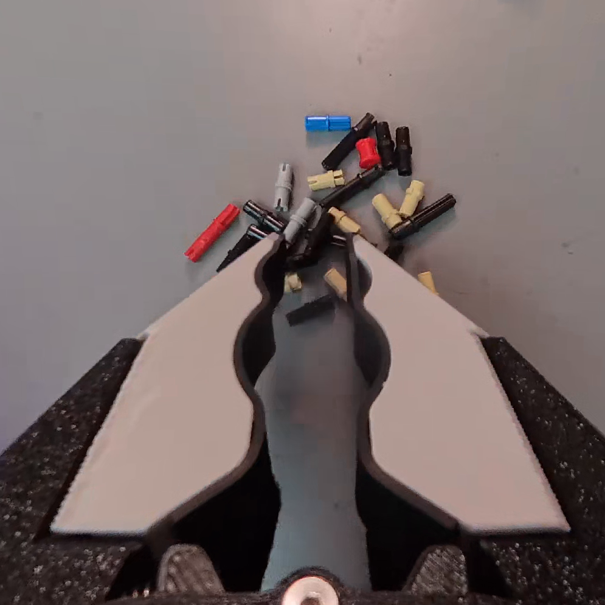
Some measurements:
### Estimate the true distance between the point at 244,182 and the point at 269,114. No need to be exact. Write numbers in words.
Three centimetres

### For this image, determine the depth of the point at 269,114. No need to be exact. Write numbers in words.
Eighteen centimetres

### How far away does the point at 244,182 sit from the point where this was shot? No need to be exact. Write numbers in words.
Seventeen centimetres

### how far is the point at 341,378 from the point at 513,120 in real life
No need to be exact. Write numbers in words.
Ten centimetres

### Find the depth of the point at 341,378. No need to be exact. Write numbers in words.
Sixteen centimetres

